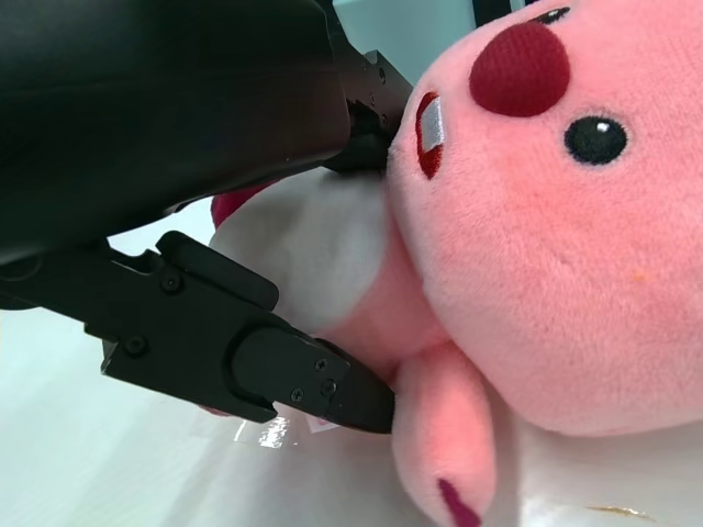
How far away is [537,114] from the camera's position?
85 millimetres

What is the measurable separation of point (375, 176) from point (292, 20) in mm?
54

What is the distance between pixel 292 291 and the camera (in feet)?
0.38

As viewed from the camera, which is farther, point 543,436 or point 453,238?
point 543,436

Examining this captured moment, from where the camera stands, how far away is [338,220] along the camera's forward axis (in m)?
0.12

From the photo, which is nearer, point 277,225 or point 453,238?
point 453,238

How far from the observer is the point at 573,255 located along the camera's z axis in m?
0.08

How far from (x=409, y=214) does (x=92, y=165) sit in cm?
6.5

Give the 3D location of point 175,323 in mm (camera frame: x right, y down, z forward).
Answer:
(-35, 11, 82)

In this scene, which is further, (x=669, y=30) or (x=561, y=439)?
(x=561, y=439)

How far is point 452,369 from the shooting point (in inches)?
4.62

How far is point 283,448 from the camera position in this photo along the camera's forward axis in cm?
16.0

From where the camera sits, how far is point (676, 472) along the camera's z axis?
111 mm

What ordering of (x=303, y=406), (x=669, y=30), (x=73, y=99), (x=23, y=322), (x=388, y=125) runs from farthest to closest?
(x=23, y=322)
(x=388, y=125)
(x=303, y=406)
(x=669, y=30)
(x=73, y=99)

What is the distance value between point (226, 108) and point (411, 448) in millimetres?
86

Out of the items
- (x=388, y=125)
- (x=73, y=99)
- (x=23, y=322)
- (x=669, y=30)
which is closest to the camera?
(x=73, y=99)

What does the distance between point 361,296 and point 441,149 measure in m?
0.04

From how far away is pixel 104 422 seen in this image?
20.5 cm

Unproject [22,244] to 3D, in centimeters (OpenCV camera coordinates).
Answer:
(-4.4, -0.3, 5.7)

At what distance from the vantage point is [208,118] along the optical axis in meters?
0.07

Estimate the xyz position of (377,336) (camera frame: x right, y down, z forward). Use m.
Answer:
(0.005, 0.020, 0.118)

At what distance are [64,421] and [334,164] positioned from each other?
201mm

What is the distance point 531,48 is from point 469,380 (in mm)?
81
